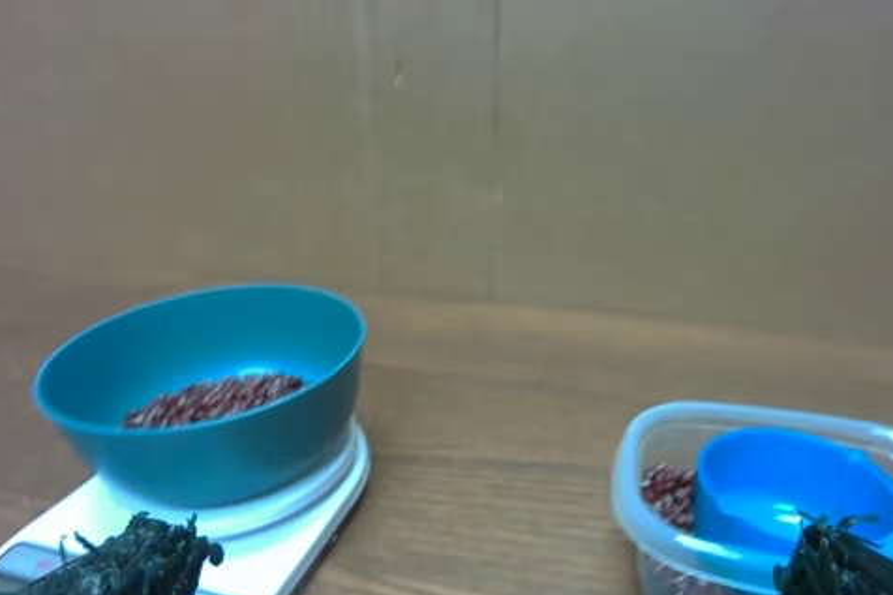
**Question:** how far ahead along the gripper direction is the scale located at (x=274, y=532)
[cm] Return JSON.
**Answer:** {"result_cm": 17.1}

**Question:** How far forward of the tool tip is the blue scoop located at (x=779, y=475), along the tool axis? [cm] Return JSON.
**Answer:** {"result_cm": 18.4}

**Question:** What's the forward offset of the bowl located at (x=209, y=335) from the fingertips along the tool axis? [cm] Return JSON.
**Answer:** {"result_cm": 29.7}

